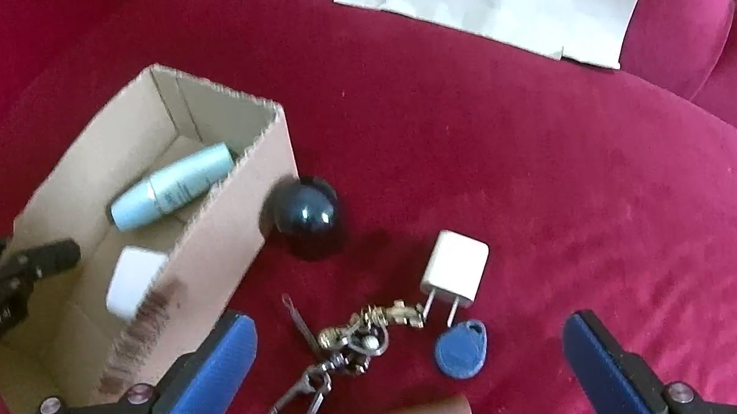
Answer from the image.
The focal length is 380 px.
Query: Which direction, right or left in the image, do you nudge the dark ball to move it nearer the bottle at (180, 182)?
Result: left
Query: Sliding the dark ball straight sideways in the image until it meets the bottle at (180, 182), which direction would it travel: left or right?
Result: left
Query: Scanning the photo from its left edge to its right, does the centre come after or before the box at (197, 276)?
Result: after
